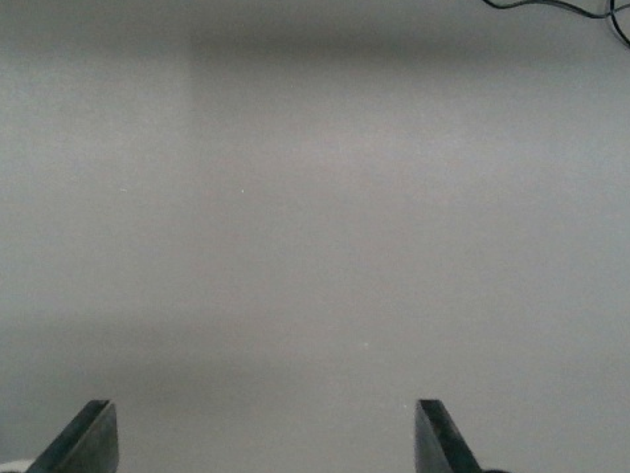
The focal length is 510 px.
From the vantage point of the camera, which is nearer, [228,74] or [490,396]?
[228,74]

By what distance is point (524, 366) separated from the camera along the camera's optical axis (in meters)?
0.600

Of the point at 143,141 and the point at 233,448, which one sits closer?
the point at 143,141

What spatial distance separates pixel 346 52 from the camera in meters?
0.551

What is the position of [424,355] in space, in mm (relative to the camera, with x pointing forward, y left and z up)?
(592, -124, -136)

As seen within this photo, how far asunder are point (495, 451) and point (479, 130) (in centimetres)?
37.2

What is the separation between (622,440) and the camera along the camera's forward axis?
0.617 metres

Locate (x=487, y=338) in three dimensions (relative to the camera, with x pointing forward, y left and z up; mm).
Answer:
(594, -197, -117)

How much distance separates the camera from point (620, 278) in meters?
0.596

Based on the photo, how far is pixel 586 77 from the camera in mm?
571

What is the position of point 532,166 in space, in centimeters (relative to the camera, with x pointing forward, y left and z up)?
(57.7, -24.0, 7.8)

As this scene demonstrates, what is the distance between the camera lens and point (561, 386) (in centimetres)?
60.6

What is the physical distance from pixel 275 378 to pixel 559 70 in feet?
1.517

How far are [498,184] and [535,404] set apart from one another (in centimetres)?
26.1

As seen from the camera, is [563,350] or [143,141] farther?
[563,350]

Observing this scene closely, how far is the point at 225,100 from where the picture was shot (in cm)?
54.8

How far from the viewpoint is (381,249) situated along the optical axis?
0.576m

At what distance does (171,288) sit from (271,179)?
0.165 metres

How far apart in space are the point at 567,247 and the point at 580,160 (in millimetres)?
97

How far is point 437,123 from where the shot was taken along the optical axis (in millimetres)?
565

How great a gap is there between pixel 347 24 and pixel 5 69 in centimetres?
37.0
